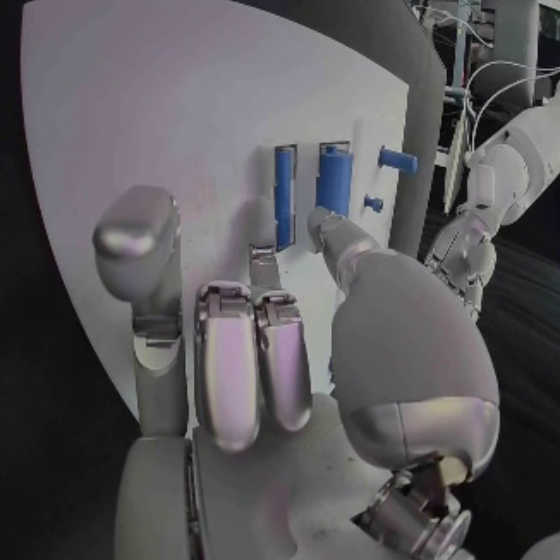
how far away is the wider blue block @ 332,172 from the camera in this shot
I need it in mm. 144 millimeters
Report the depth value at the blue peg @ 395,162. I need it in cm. 22.0 centimeters
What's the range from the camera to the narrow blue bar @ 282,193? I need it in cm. 13.8 centimeters
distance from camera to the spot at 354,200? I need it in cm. 22.0 centimeters
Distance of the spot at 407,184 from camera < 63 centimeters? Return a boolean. True
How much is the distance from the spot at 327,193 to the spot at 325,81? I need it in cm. 7.3 centimeters
